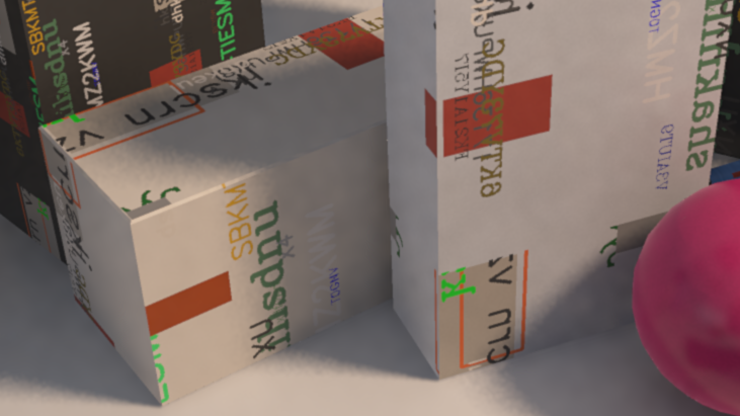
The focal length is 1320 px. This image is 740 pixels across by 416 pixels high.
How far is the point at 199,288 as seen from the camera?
394mm

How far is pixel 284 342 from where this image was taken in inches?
16.80

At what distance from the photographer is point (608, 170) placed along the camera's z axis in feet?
1.29

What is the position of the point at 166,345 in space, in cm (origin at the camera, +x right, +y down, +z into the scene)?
(-6.1, 4.1, 39.7)

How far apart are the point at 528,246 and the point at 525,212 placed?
0.043 feet

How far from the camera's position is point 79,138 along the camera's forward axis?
0.41 m

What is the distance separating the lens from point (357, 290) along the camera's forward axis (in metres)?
0.44

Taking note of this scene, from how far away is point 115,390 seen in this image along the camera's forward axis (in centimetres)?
41.6

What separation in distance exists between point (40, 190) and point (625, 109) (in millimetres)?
203

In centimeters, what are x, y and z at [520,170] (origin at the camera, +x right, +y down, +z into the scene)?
(4.3, -1.1, 37.9)

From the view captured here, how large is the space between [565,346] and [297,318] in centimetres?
8.6

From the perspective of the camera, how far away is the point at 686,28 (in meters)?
0.37

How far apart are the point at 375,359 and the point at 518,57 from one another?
0.12 m

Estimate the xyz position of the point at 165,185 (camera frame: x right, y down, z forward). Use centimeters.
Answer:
(-5.9, -0.6, 38.2)

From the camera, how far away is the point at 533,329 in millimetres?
417

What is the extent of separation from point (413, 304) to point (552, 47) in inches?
4.01

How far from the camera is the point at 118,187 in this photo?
1.253 feet
